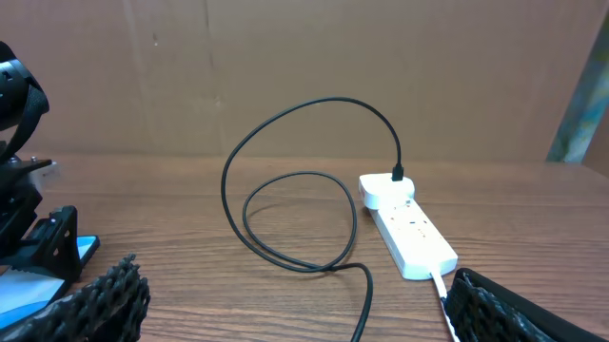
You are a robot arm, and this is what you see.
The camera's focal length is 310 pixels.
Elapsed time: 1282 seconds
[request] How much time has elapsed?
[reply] 1282 seconds have elapsed.
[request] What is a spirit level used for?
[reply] A spirit level is used to check whether a surface is perfectly horizontal or vertical.
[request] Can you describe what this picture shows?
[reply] A white power strip with a black cable plugged into its far end sits on a brown wooden table, with the cable looping across the surface and dark gripper parts at the edges of the view.
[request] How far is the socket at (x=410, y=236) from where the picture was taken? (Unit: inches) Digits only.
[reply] 14.1
